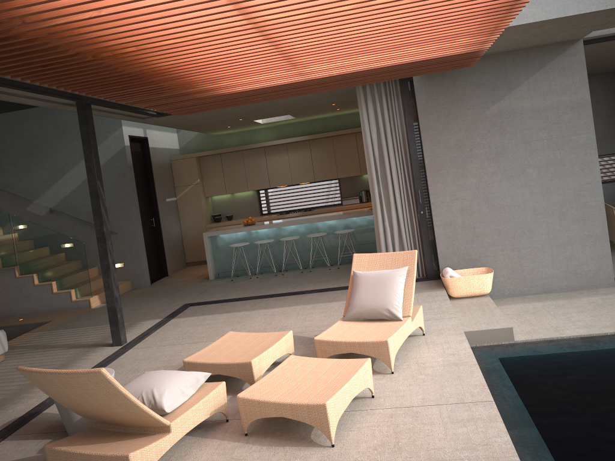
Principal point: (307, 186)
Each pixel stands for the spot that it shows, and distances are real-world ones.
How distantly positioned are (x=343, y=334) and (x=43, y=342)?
454 centimetres

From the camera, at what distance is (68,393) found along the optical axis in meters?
3.19

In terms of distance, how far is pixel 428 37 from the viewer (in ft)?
15.6

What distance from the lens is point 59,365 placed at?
5.91 meters

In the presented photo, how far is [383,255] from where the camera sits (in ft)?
17.9

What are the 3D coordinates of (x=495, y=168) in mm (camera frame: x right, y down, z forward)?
(2522, -228, 7109)

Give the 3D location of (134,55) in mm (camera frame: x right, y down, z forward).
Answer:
(-1273, -963, 3914)

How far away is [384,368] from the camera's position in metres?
4.52

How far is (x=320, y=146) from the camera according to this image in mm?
11908

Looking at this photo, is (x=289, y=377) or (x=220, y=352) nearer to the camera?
(x=289, y=377)

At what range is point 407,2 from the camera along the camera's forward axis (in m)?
3.59

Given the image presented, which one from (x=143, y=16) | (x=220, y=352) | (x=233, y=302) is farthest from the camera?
(x=233, y=302)

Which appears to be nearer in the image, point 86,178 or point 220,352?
point 220,352

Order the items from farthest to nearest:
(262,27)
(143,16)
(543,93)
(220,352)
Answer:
(543,93) > (220,352) > (262,27) > (143,16)

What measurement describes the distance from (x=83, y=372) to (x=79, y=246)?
6.58 meters

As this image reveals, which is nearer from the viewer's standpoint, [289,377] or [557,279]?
[289,377]

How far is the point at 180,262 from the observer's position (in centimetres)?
1198

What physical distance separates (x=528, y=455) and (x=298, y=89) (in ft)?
14.9

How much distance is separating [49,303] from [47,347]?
2.50 metres

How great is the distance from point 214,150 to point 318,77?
257 inches

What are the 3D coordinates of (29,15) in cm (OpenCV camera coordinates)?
(-149, -91, 284)

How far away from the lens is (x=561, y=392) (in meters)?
4.28

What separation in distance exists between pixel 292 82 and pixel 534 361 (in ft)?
12.3
